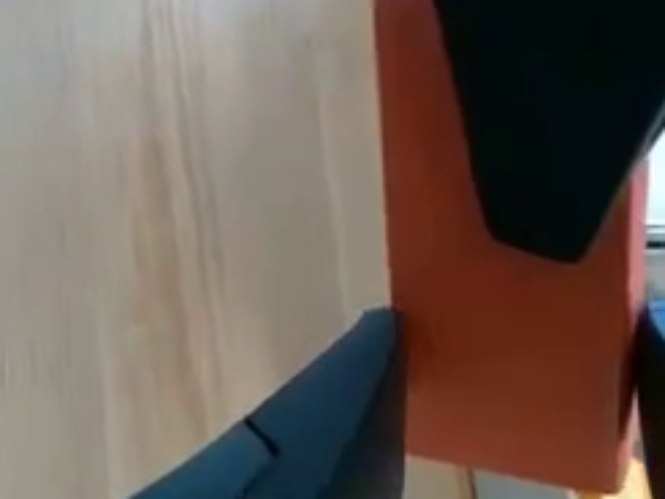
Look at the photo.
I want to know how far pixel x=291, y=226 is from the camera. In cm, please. 33.2
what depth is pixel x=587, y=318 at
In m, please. 0.095
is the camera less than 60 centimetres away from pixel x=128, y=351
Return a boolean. true
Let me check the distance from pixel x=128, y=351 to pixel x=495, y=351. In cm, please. 20.7
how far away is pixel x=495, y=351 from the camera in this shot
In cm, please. 10.0
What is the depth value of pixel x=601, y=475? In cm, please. 10.0
